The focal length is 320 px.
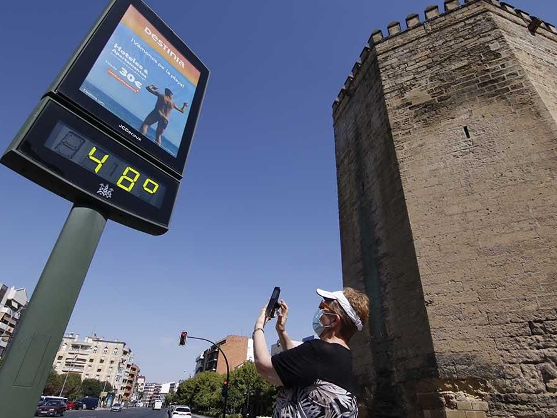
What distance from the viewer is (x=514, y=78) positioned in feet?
21.3

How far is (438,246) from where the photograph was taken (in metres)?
5.79

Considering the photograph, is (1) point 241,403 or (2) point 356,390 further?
(1) point 241,403

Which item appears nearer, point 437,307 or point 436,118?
point 437,307

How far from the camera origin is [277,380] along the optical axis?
172cm

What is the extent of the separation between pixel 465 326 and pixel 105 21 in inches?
245

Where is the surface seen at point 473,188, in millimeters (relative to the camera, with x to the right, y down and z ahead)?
(3651, -383, 5933)

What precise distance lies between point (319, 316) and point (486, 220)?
16.1 ft

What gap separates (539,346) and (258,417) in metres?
24.8

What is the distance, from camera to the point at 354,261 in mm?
8113

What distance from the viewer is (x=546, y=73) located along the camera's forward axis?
6.81 m

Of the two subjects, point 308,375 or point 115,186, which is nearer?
point 308,375

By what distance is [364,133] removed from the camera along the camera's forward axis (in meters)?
8.86

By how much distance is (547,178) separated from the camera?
538cm

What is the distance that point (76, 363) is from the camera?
80.2 metres

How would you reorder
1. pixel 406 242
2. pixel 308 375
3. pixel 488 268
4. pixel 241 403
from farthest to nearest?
pixel 241 403 → pixel 406 242 → pixel 488 268 → pixel 308 375

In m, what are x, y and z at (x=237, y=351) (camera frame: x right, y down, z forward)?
(-8.21, 28.55, 64.57)

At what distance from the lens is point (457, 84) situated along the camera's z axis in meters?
7.07

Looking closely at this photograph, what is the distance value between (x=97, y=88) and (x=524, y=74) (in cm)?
766

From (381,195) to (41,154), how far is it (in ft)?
21.6

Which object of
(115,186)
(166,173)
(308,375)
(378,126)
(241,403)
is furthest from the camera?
(241,403)

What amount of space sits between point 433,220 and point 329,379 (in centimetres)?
519

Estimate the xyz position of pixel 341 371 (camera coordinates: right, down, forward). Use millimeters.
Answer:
(335, 868, 1708)
